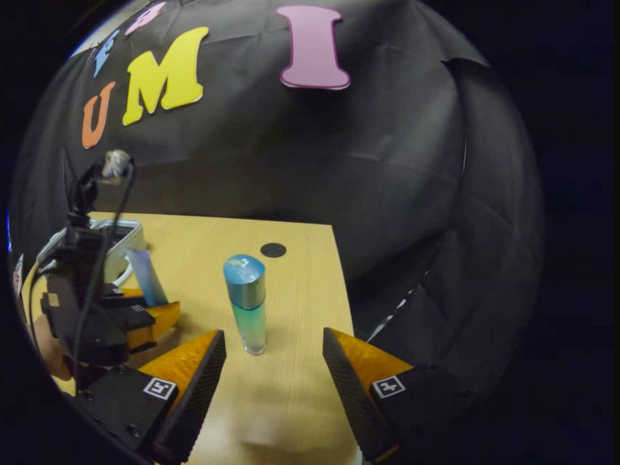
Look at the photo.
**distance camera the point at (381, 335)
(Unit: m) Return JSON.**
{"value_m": 0.976}

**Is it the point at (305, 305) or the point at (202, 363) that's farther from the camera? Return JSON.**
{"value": "point at (305, 305)"}

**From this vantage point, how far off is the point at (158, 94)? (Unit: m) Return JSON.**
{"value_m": 0.471}

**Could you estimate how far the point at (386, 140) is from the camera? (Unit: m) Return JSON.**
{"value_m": 0.581}

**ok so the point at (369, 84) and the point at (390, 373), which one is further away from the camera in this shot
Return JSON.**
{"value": "point at (369, 84)"}

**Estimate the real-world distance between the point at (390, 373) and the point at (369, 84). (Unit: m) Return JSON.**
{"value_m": 0.689}

